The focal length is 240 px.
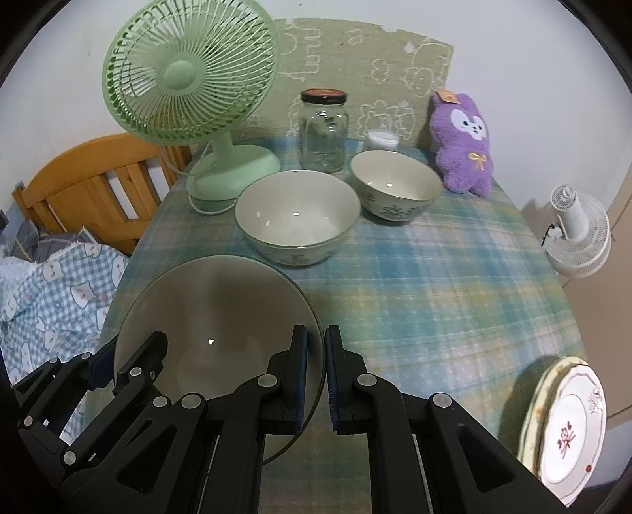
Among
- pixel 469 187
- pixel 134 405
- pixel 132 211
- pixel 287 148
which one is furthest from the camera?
pixel 132 211

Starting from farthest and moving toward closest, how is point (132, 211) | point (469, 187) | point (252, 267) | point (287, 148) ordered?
point (132, 211)
point (287, 148)
point (469, 187)
point (252, 267)

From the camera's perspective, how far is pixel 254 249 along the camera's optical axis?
290 millimetres

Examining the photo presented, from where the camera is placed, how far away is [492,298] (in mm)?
250

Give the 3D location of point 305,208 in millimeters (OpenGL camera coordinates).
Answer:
(-11, 74, -279)

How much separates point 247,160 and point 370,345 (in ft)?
1.155

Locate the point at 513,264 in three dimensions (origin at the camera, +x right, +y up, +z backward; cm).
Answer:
(30.9, 1.0, -28.6)

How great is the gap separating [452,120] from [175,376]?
1.746 feet

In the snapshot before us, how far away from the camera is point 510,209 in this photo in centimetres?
37.5

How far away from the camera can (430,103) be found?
37.8 centimetres

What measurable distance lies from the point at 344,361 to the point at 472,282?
0.853 feet

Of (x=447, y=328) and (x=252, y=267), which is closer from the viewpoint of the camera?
(x=252, y=267)

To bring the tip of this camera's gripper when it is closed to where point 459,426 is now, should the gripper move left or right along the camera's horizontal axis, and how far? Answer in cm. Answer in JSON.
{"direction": "right", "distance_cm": 4.2}

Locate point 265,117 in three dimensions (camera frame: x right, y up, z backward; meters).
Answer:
(-0.100, 0.316, -0.422)

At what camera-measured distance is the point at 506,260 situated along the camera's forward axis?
0.949 ft

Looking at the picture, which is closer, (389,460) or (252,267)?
(389,460)

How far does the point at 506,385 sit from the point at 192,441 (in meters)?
0.289

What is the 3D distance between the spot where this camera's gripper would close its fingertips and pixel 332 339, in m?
0.026

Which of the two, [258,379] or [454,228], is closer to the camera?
[258,379]

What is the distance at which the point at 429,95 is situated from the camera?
14.35 inches

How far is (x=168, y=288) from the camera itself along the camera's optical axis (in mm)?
141

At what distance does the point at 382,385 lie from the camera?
0.074 m

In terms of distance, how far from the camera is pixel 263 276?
0.142 m

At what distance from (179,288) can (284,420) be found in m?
0.120

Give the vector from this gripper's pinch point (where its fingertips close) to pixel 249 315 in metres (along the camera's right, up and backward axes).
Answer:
(-0.044, 0.007, -0.028)

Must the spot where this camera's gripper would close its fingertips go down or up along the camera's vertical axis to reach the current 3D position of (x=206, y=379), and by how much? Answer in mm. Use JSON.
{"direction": "down", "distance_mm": 41}

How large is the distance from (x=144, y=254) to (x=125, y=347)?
223 millimetres
